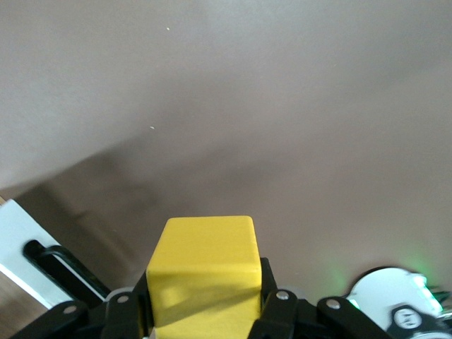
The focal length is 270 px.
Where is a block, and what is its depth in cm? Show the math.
Location: (205, 275)
Edges: (147, 277), (260, 277)
Apparent size = 260 - 147 = 113 px
True size ≈ 5.0 cm
Depth = focal length · true size / apparent size = 270 · 5.0 / 113 = 11.9 cm
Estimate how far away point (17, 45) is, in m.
0.393
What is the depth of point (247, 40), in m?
0.404
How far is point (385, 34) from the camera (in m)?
0.406
